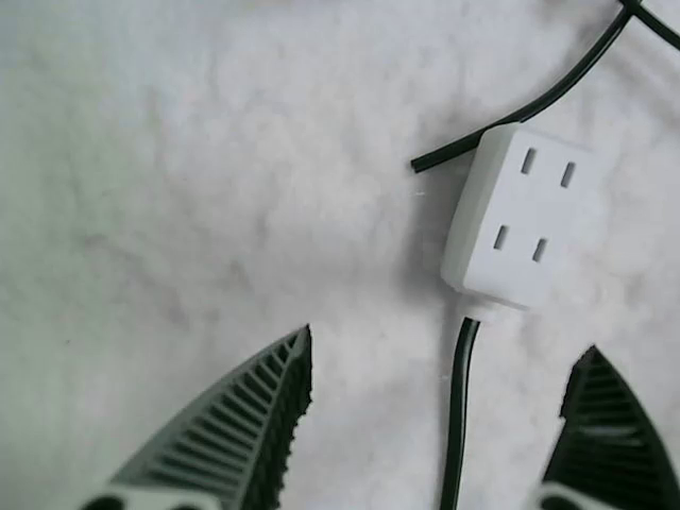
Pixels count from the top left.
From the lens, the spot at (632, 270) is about 152mm away.
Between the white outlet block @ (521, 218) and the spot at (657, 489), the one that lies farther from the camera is the white outlet block @ (521, 218).
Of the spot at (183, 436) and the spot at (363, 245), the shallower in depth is the spot at (183, 436).
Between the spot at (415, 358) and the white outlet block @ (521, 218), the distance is 54mm.
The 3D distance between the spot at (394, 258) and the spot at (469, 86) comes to 59mm.
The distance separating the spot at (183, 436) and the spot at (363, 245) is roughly 85mm.
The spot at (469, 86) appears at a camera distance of 153mm.
